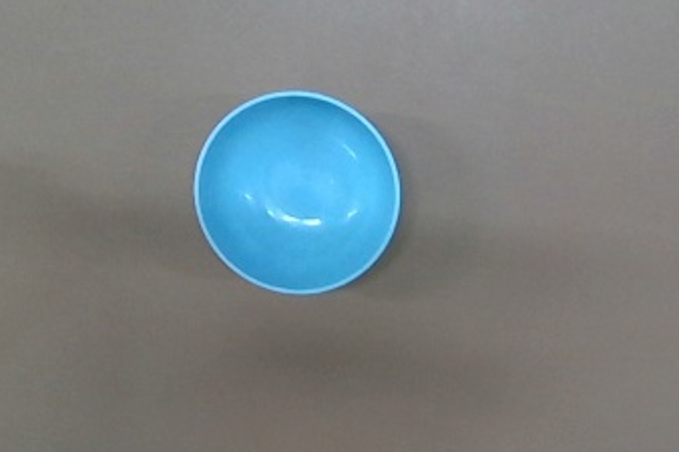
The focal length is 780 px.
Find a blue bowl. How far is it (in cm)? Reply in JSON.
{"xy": [294, 175], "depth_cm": 55.6}
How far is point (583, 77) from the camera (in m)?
0.542
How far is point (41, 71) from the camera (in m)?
0.547
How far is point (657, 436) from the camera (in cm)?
60.3
